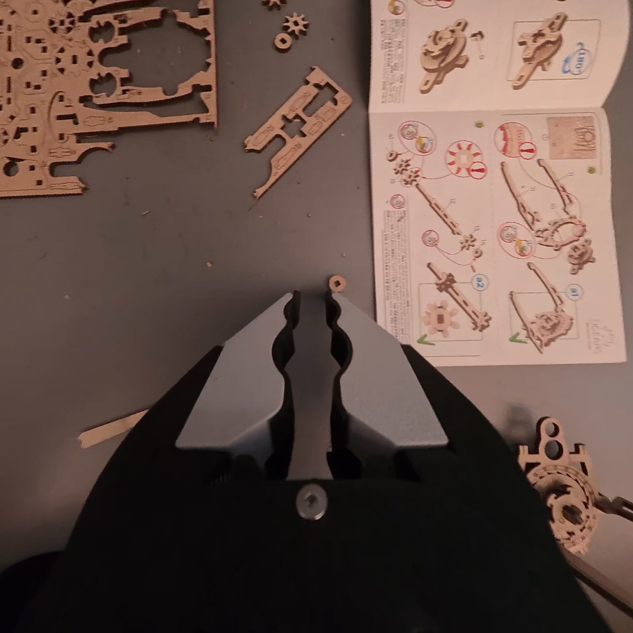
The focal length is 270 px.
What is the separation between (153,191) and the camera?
0.160 metres

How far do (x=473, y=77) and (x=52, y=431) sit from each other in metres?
0.317

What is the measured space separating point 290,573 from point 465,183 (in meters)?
0.193

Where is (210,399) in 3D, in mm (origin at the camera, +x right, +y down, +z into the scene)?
(-30, 23, 75)

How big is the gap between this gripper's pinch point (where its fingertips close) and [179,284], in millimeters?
80

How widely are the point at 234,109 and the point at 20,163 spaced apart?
0.130m

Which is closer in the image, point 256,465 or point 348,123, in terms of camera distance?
point 256,465

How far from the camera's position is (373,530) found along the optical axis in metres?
0.046

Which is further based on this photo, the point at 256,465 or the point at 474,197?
the point at 474,197

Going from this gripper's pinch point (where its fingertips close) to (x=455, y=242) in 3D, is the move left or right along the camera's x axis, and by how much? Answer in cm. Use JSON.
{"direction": "right", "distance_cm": 8.4}

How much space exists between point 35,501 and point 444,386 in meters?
0.224

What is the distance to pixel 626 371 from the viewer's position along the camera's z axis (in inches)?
6.05

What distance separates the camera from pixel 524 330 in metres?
0.155

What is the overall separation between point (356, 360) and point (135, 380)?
0.449 feet

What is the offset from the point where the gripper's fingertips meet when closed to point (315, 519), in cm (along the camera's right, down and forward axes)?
(0.1, 5.1, -10.3)

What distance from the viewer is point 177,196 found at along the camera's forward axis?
0.160 metres

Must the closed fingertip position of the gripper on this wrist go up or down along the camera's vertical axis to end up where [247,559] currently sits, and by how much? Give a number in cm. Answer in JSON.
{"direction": "down", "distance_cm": 5.3}

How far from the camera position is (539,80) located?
15.5 centimetres

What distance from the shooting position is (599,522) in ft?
0.486

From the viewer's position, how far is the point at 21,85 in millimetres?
159

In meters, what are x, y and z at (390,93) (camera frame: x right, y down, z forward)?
(0.044, -0.132, 0.157)

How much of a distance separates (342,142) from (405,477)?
176 millimetres

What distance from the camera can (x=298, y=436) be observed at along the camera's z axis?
152 millimetres

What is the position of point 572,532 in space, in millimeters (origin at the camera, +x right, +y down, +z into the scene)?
(126, 106, 130)
